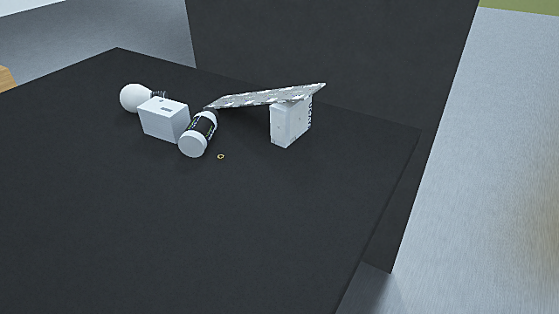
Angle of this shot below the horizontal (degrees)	38°
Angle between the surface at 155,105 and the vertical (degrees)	89°
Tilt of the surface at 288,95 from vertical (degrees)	68°
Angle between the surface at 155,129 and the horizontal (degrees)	90°
